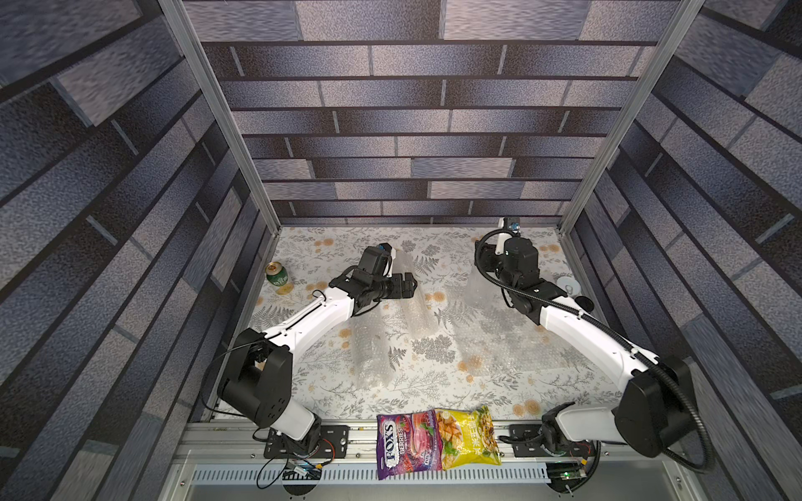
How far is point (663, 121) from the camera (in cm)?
79.4
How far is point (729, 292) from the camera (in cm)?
62.9
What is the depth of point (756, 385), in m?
0.587
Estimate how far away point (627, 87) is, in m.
0.862
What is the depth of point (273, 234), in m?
1.268
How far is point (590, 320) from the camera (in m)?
0.525
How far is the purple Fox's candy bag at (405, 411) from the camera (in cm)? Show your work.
Endpoints: (376, 414), (434, 408)
Real span: about 14.9 cm
Apparent span = sqrt((434 - 376)^2 + (414 - 408)^2) = 58 px
Focal length: about 300 px
Distance = focal length * real span / apparent span = 300 * 14.9 / 58 = 77.1 cm
